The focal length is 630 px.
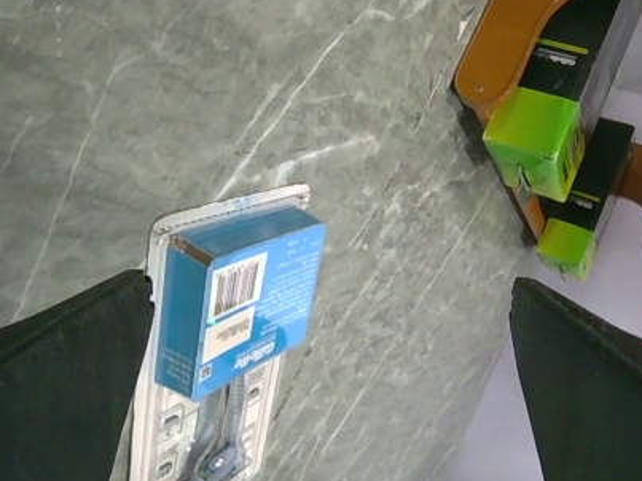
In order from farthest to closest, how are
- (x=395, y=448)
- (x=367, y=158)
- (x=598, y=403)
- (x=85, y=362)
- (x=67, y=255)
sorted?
(x=395, y=448)
(x=367, y=158)
(x=67, y=255)
(x=85, y=362)
(x=598, y=403)

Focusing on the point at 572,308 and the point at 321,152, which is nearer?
the point at 572,308

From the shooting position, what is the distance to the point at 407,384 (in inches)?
23.49

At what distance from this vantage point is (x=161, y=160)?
0.24m

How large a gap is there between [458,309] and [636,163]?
14.23 inches

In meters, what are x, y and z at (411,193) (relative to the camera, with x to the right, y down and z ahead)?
(0.065, -0.033, 0.439)

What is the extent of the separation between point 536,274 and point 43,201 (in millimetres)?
833

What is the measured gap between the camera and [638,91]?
3.175 ft

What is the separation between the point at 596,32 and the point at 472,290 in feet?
1.04

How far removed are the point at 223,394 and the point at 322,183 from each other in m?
0.12

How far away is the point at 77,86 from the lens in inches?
7.83

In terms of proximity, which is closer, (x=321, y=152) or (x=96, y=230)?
(x=96, y=230)

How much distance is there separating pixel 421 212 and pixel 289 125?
197mm

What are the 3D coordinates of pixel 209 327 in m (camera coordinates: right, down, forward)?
(-0.046, 0.036, 0.265)

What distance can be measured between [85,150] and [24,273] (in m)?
0.04

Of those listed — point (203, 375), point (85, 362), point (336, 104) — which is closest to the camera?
point (85, 362)

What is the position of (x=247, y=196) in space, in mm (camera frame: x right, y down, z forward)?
(-33, -20, 290)

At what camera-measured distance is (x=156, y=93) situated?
22.5cm

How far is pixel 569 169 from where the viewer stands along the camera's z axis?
1.543ft

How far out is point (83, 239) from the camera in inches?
8.81

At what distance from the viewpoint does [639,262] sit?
35.99 inches

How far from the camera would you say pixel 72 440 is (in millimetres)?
113

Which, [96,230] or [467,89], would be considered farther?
[467,89]
